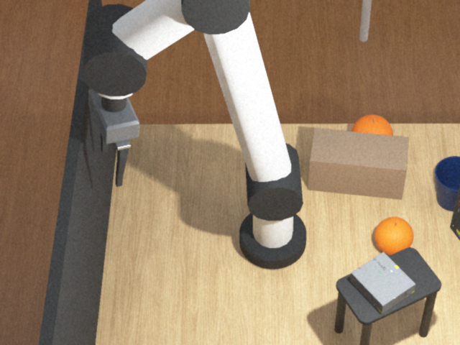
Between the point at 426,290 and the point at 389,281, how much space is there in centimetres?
6.9

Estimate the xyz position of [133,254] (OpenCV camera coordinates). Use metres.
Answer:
(-0.185, 0.157, 2.067)

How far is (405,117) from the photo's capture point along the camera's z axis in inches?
130.01

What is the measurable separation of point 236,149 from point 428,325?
0.563m

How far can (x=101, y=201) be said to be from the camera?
202.3 cm

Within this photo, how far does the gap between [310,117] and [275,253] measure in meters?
1.341

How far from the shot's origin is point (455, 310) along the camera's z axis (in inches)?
77.66

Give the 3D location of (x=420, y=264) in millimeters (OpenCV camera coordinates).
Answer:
(326, 157, 1851)

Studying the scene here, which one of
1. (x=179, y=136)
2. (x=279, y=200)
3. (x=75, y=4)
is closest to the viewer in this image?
(x=279, y=200)

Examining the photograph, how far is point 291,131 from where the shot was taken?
2254 mm

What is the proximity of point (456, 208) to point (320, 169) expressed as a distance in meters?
0.270

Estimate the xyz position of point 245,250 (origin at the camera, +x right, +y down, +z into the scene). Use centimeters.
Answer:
(2.9, 14.7, 203.4)

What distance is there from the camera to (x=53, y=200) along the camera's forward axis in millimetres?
3130

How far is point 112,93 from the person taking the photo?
1674 millimetres

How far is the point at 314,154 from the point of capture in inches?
82.38

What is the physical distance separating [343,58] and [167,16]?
1949mm

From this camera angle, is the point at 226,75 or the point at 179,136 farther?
the point at 179,136

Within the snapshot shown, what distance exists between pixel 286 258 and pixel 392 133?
36.2 centimetres

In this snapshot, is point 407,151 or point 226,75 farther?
point 407,151

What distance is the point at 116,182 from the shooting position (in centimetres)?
185.0

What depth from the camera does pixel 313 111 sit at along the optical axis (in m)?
3.328

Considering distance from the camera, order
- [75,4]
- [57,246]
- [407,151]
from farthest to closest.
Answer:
1. [75,4]
2. [407,151]
3. [57,246]

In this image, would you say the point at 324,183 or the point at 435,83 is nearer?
the point at 324,183
